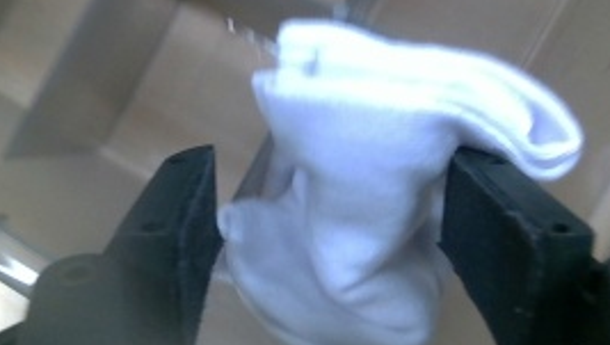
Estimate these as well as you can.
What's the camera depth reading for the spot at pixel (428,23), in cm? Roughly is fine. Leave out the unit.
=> 17
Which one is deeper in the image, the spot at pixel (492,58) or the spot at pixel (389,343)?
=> spot at pixel (492,58)
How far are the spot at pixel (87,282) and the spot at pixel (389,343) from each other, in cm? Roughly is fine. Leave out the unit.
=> 7
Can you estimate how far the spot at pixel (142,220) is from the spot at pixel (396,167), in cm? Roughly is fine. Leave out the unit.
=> 4
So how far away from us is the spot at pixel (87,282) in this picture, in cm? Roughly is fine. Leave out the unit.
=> 6
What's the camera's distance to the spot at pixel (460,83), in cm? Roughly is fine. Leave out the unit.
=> 8
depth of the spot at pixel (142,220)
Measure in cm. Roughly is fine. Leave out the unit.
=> 7
